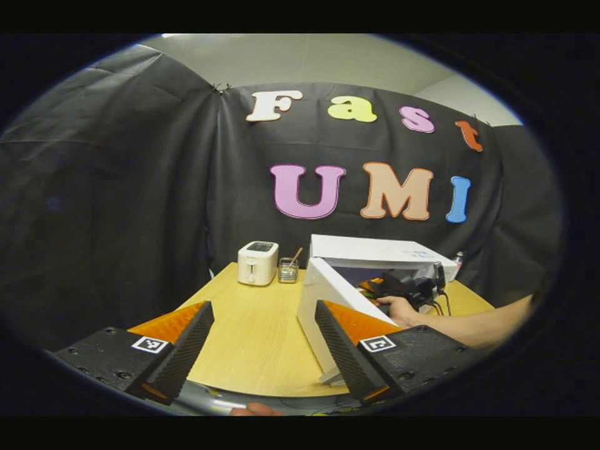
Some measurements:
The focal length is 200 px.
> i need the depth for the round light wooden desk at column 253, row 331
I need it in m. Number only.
0.437
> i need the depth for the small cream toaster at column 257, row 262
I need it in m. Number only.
0.652
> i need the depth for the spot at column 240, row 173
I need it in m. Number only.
0.807
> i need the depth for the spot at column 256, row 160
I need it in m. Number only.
0.800
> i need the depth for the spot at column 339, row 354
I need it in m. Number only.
0.092
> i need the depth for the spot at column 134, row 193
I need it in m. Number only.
0.454
